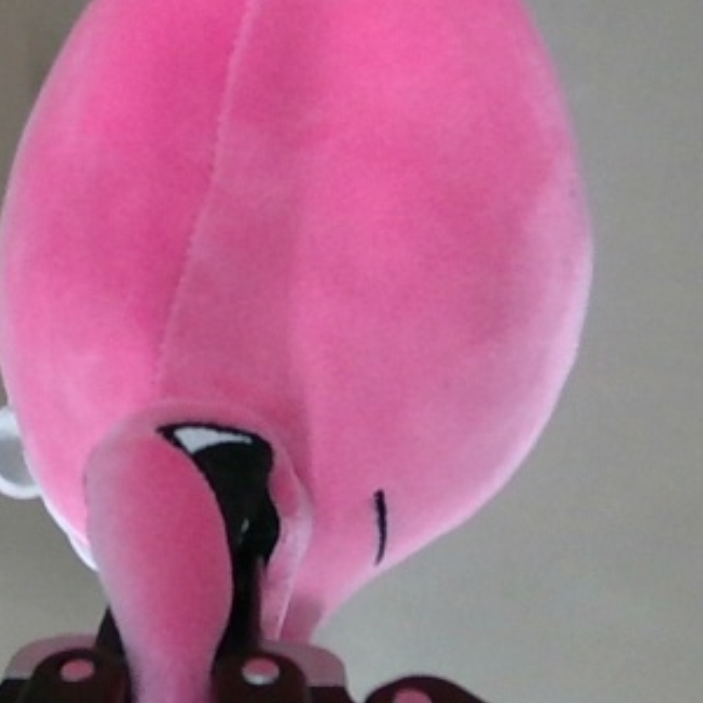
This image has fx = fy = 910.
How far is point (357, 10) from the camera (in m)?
0.163
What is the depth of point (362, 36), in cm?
16.2
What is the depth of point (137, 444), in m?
0.125
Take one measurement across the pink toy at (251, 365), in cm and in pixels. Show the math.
Real span ≈ 11.1 cm
Edges: (22, 427), (590, 274)
Span in the image = √((590 − 22)² + (427 − 274)²) = 588 px
